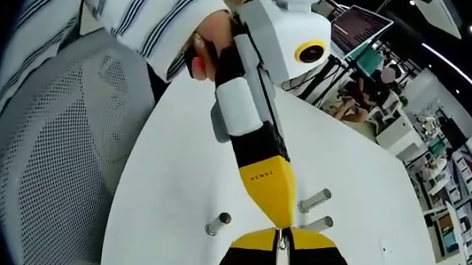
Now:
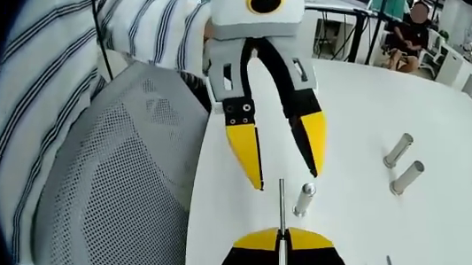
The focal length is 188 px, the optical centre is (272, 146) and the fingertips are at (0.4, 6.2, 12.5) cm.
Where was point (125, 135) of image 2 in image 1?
[73, 99]
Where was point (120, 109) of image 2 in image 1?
[78, 72]
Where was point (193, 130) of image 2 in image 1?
[136, 114]
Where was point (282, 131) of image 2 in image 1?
[224, 154]
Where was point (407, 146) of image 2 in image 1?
[324, 200]
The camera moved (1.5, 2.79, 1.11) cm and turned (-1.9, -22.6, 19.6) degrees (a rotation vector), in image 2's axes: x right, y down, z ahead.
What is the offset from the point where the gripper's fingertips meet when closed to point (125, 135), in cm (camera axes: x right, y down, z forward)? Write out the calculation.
Same point in image 1: (73, 99)
Lens distortion: too large to triangulate
Depth by eye ≈ 18.8 cm
Right of the camera ≈ -19.1 cm
Down from the camera ≈ -1.5 cm
From the fingertips = (right, down, depth) - fingertips = (-19.1, -1.5, 18.8) - (0.4, 6.2, 12.5) = (-19.5, -7.7, 6.3) cm
Would closing now pinch that exact spot? no
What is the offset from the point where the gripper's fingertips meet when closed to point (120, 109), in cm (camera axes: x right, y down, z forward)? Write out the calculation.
Same point in image 1: (78, 72)
Lens distortion: too large to triangulate
Depth by eye ≈ 18.3 cm
Right of the camera ≈ -19.9 cm
Down from the camera ≈ -4.9 cm
From the fingertips = (right, down, depth) - fingertips = (-19.9, -4.9, 18.3) - (0.4, 6.2, 12.5) = (-20.3, -11.1, 5.8) cm
Would closing now pinch that exact spot? no
